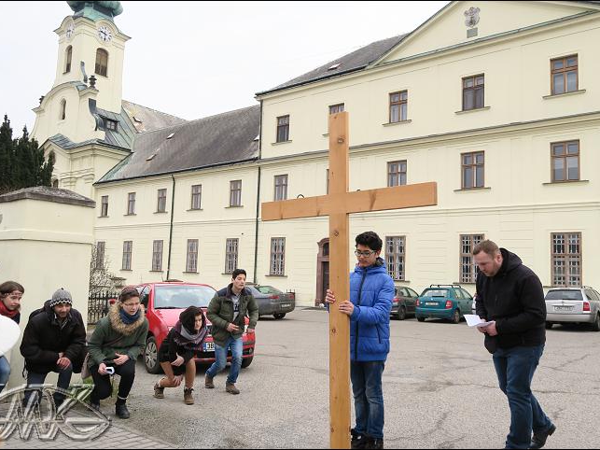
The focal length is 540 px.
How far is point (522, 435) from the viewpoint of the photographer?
175 inches

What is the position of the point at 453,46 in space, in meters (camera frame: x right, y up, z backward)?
(6.58, 7.63, -23.21)

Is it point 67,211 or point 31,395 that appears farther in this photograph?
point 67,211

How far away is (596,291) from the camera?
1858cm

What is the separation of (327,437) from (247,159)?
2641cm

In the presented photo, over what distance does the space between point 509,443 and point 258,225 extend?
2518 cm

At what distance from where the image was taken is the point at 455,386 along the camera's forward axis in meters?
7.88

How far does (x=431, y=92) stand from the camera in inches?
945

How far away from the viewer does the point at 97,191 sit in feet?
130

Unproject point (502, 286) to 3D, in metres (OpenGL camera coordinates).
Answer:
(1.75, -0.53, -4.69)

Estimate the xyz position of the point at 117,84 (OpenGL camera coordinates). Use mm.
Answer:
(-15099, 11597, -44973)

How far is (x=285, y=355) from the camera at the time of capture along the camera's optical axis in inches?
438

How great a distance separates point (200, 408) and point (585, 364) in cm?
751

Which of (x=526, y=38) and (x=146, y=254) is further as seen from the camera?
(x=146, y=254)

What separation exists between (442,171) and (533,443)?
19359mm

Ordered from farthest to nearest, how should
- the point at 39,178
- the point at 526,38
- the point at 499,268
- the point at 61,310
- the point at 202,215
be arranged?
the point at 202,215 > the point at 526,38 > the point at 39,178 > the point at 61,310 > the point at 499,268

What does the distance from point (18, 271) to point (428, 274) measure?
736 inches

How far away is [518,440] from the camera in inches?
177

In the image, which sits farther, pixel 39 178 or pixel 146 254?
pixel 146 254

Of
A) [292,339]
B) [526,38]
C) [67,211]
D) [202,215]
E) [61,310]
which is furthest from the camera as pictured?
[202,215]

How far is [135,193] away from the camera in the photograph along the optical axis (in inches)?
1460

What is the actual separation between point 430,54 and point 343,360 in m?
22.0

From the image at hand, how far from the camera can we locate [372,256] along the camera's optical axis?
482 centimetres
